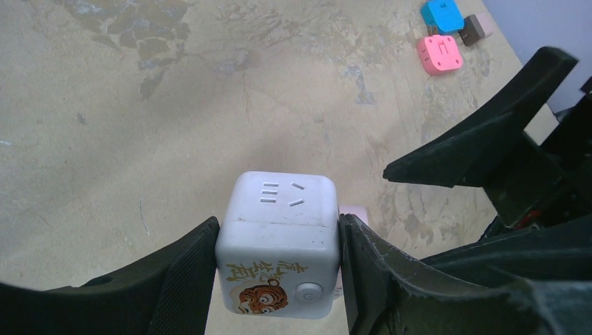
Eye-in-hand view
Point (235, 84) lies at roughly 12.4 inches from the camera.
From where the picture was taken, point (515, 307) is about 1.6 inches away.
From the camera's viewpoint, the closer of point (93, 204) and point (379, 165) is point (93, 204).
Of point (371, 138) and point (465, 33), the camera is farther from point (465, 33).
